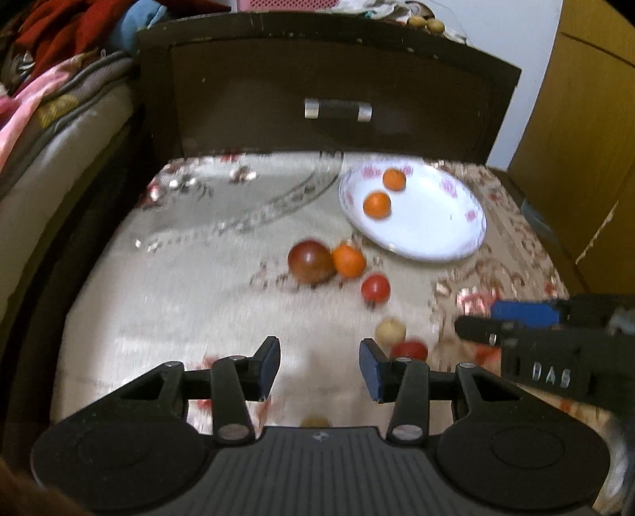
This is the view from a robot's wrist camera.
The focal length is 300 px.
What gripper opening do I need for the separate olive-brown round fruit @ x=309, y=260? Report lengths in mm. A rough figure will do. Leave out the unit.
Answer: 40
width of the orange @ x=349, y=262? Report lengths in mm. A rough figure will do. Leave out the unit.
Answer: 35
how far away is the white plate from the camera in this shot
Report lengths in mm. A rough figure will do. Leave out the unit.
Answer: 344
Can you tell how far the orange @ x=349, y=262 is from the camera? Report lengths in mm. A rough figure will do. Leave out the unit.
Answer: 274
